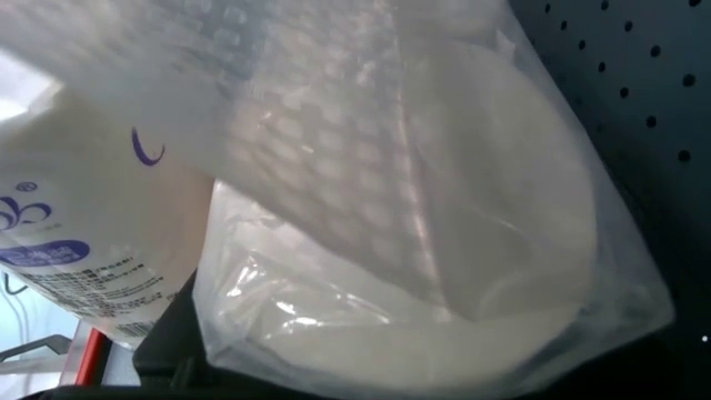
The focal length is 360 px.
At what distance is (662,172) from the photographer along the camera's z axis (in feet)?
0.62

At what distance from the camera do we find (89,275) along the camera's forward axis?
12.6 centimetres

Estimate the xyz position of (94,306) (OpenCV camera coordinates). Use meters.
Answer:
(-0.101, 0.041, 0.145)

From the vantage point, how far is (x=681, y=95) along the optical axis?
183mm

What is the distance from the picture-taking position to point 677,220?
18.2 centimetres

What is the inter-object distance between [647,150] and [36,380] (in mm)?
1132

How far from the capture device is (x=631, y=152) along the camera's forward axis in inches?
8.08

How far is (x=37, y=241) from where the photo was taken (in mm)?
108

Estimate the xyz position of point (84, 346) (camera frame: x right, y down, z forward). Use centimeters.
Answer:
(-15.1, 8.2, 21.1)

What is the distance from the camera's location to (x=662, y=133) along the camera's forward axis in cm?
19.0

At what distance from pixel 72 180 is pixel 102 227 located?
2.0 cm

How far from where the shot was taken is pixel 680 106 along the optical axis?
7.20 inches

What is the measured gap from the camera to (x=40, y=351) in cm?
89.6

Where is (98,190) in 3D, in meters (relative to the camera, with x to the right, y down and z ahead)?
(-0.075, -0.003, 0.110)
